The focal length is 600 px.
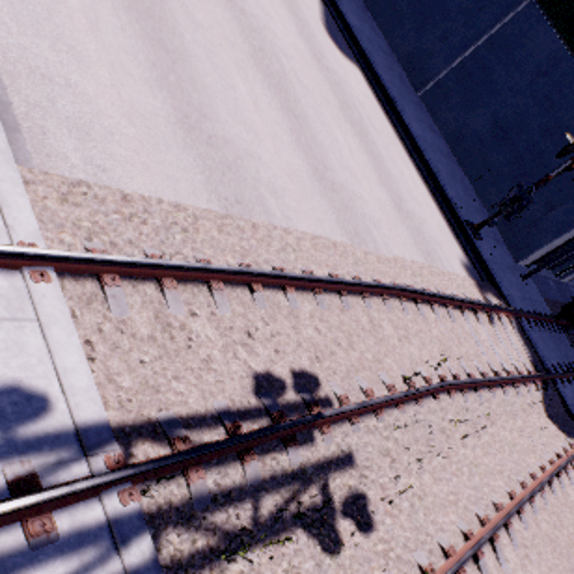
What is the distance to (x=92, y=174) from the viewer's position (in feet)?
23.5

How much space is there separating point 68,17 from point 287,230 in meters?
4.33

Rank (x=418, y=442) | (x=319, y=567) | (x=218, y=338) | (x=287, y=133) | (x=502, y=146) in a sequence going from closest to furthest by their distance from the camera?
1. (x=319, y=567)
2. (x=218, y=338)
3. (x=418, y=442)
4. (x=287, y=133)
5. (x=502, y=146)

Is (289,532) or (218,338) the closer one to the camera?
(289,532)

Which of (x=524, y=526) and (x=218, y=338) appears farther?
(x=524, y=526)

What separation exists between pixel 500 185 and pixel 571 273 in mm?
8308

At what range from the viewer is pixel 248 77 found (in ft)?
41.8

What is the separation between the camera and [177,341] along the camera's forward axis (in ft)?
20.6

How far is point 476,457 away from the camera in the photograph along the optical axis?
10.6m

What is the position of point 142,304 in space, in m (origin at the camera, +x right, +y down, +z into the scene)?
(-1.50, 0.22, 6.20)

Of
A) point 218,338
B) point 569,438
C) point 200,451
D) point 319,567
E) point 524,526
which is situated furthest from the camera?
point 569,438

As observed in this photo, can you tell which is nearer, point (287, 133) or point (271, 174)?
point (271, 174)

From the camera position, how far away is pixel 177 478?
517 centimetres

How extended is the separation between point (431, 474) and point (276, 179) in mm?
5728

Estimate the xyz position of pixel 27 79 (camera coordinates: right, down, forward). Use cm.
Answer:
(-302, -235, 727)

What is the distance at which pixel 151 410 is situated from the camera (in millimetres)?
5434

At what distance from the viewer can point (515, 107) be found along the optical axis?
902 inches

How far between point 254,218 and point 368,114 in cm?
1023

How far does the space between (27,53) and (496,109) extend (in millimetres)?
19503

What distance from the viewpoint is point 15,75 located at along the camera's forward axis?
7159mm

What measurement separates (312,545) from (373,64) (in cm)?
1871

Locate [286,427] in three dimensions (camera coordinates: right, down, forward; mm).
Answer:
(-13, 1582, 6441)

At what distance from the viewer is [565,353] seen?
20.4m
